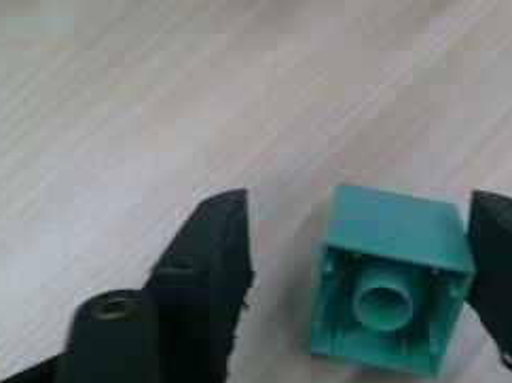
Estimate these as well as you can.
the hollow teal plastic brick camera range: 8.5 cm.
the hollow teal plastic brick breadth: 2.7 cm.
